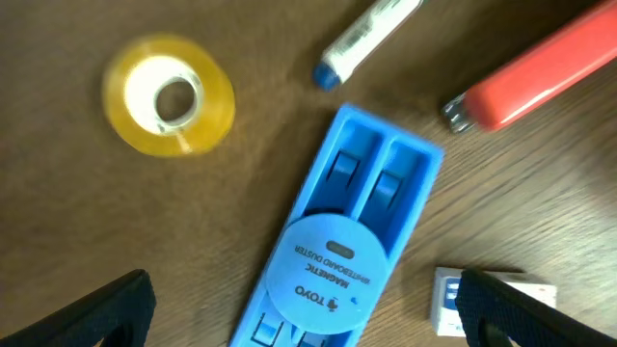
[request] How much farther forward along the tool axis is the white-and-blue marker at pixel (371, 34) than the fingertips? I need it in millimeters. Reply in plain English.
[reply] The along-axis distance from the fingertips to the white-and-blue marker at pixel (371, 34) works out to 83 mm.
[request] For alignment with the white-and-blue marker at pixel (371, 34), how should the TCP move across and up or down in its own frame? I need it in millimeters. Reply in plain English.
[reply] To center the white-and-blue marker at pixel (371, 34) on the tool axis, the gripper moves 29 mm right and 67 mm up.
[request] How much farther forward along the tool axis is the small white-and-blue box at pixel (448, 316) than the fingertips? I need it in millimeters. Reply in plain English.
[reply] The along-axis distance from the fingertips to the small white-and-blue box at pixel (448, 316) works out to 32 mm.
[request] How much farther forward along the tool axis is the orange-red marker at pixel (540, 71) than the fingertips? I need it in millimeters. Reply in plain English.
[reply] The along-axis distance from the fingertips to the orange-red marker at pixel (540, 71) works out to 53 mm.
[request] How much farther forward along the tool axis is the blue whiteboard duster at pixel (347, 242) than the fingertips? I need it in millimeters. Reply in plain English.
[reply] The along-axis distance from the fingertips to the blue whiteboard duster at pixel (347, 242) works out to 38 mm.
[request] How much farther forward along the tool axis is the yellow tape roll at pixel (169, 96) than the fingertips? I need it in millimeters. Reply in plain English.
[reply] The along-axis distance from the fingertips to the yellow tape roll at pixel (169, 96) works out to 90 mm.
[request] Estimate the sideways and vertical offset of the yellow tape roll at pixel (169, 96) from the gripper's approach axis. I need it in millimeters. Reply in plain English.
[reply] The sideways and vertical offset from the gripper's axis to the yellow tape roll at pixel (169, 96) is 71 mm left and 38 mm up.
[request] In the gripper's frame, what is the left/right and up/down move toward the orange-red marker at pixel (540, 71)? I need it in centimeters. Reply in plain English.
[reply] The in-plane displacement from the gripper axis to the orange-red marker at pixel (540, 71) amounts to 9 cm right and 6 cm up.
